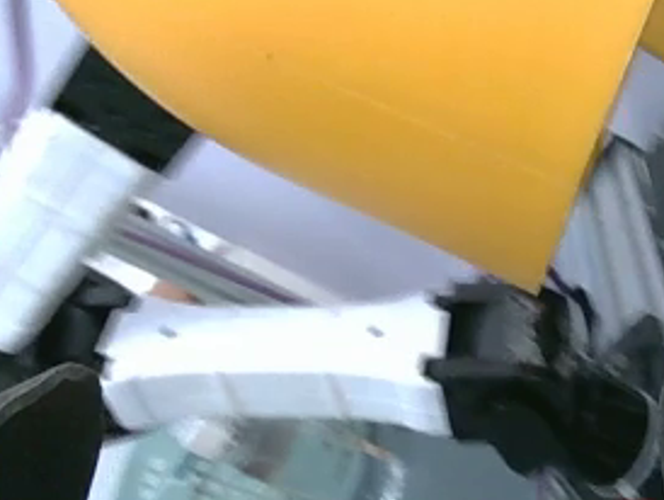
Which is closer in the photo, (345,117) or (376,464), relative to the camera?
(345,117)

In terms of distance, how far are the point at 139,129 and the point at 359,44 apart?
0.315 meters

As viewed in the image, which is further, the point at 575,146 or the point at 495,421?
the point at 495,421

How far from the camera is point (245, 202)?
84.6 cm

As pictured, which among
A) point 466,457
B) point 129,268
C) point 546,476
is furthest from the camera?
point 129,268

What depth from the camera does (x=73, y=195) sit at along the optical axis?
454 mm

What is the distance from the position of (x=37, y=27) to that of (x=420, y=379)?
43.3cm

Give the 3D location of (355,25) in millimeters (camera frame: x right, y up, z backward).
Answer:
(3, 28, -123)

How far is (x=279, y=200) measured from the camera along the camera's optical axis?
0.839 meters

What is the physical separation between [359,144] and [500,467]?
0.605 m

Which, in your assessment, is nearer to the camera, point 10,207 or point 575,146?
point 575,146

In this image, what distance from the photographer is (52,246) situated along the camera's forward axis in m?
0.474

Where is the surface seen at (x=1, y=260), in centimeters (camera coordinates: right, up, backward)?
(-16.0, -0.6, -48.3)

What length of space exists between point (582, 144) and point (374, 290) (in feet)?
2.532

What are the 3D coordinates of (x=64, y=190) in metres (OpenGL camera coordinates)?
(-0.122, 0.027, -0.453)

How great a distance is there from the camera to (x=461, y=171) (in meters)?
0.127

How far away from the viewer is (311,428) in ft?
2.759

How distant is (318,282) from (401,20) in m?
0.772

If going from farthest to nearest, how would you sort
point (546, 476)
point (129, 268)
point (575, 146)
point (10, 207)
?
point (129, 268), point (546, 476), point (10, 207), point (575, 146)

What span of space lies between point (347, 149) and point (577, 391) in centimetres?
39.9

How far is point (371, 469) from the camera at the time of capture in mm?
865

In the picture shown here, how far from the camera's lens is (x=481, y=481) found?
0.716m

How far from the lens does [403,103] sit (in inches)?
4.92
